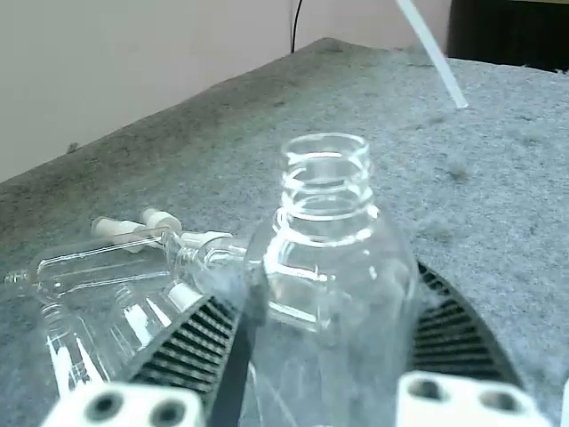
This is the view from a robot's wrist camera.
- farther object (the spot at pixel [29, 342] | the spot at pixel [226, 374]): the spot at pixel [29, 342]
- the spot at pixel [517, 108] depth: 17.4 inches
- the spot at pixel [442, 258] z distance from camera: 11.0 inches
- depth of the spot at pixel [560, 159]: 14.1 inches
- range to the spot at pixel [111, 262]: 12.0 inches
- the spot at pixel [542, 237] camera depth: 11.3 inches
